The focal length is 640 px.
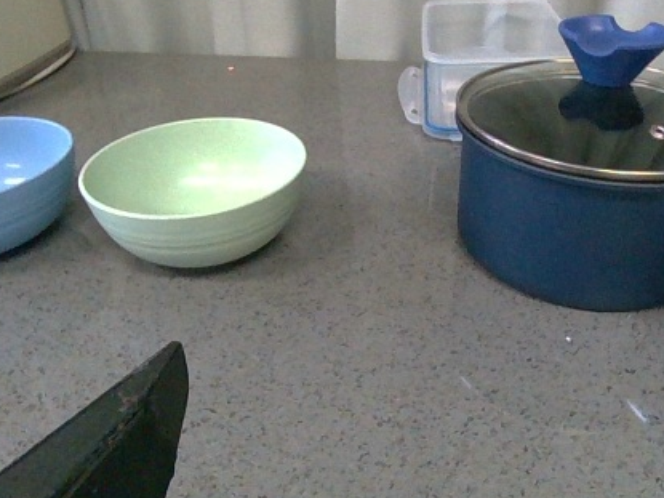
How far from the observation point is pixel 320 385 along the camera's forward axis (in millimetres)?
311

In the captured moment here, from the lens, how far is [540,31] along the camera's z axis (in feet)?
2.184

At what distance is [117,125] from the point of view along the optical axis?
0.598 metres

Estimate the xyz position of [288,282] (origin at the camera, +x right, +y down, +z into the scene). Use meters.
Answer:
(-0.025, 0.019, 0.381)

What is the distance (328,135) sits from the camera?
0.561 meters

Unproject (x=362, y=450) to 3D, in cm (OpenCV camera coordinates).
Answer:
(1.3, 8.6, 27.7)

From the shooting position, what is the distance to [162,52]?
0.787m

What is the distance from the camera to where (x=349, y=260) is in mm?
396

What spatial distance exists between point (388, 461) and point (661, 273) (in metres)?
0.176

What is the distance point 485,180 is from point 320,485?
0.180m

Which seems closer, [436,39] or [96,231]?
[96,231]

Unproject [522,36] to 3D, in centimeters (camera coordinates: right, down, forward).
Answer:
(21.0, -23.5, 67.8)

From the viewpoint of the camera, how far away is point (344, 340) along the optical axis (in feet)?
1.102

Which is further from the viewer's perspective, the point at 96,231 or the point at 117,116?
the point at 117,116

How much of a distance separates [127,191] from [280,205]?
113 mm

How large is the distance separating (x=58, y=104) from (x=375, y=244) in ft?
1.342

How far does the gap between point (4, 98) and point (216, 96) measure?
0.216 meters

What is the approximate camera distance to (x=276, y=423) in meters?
0.293

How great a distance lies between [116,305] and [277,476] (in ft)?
0.512

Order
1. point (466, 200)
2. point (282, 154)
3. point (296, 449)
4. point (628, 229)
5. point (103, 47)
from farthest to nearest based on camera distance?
point (103, 47) → point (282, 154) → point (466, 200) → point (628, 229) → point (296, 449)

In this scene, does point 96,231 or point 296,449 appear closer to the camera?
point 296,449

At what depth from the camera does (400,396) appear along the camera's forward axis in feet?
0.988

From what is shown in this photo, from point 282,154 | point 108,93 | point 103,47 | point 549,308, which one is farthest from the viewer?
point 103,47
